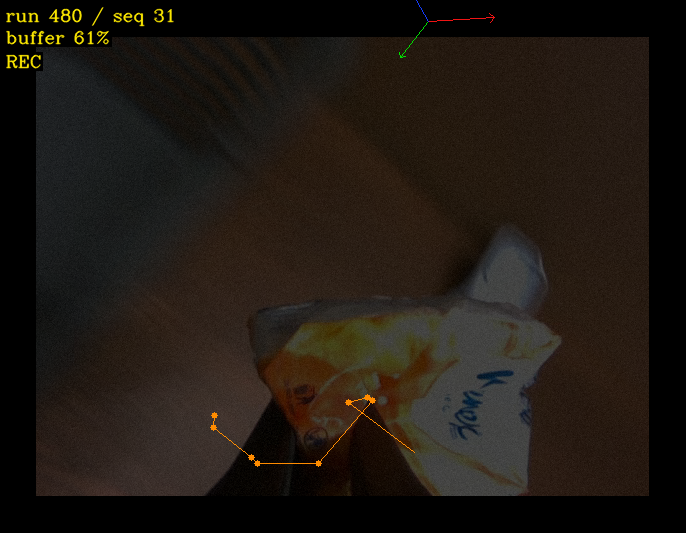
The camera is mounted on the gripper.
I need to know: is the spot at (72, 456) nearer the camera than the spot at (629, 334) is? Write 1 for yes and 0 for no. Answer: 1
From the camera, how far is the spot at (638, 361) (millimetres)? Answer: 755 millimeters
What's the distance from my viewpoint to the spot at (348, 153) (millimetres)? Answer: 602 millimeters
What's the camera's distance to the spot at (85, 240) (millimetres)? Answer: 373 millimeters
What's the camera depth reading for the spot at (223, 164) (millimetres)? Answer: 501 millimeters
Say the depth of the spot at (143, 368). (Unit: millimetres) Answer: 396 millimeters
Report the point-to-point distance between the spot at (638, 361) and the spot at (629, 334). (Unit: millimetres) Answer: 77 millimeters
